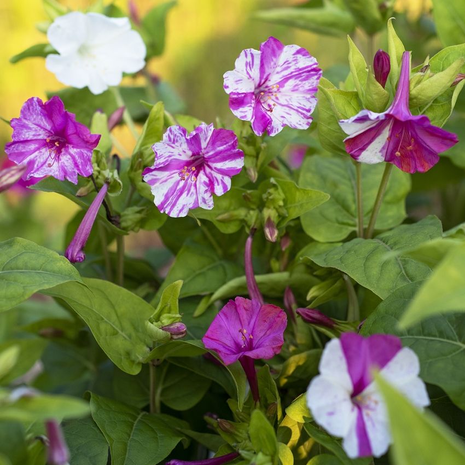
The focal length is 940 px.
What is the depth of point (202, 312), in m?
0.286
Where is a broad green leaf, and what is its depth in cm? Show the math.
Pixel: (111, 319)
Edge pixels: (75, 283), (146, 355)
Size in the image = √((146 - 75)² + (355 - 283)²) = 101 px
Real size ≈ 2.9 cm
Depth = focal length · real size / size in the image = 940 · 2.9 / 101 = 27.0 cm
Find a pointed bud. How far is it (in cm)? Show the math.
Pixel: (85, 228)
Edge pixels: (70, 261), (105, 184)
Size in the image = √((105 - 70)² + (261 - 184)²) = 85 px
Real size ≈ 2.4 cm
Depth = focal length · real size / size in the image = 940 · 2.4 / 85 = 26.5 cm
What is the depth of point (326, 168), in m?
0.311
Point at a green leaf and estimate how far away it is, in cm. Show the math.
Pixel: (378, 256)
Edge pixels: (302, 254), (441, 233)
Size in the image = √((441 - 302)² + (254 - 233)²) = 141 px
Real size ≈ 3.9 cm
Depth = focal length · real size / size in the image = 940 · 3.9 / 141 = 26.0 cm
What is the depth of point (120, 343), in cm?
26.8
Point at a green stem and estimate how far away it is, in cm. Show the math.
Pixel: (359, 200)
Edge pixels: (357, 161), (360, 237)
Size in the image = √((360 - 357)² + (237 - 161)²) = 76 px
Real size ≈ 2.3 cm
Depth = focal length · real size / size in the image = 940 · 2.3 / 76 = 28.4 cm
